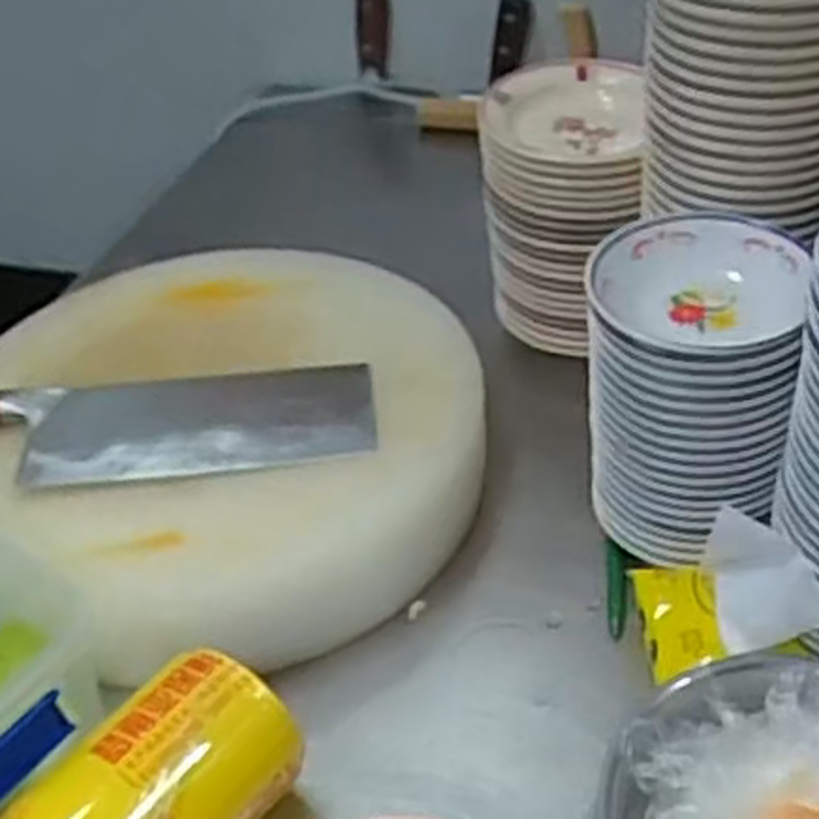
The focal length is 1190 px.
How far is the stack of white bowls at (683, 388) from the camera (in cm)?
78.0
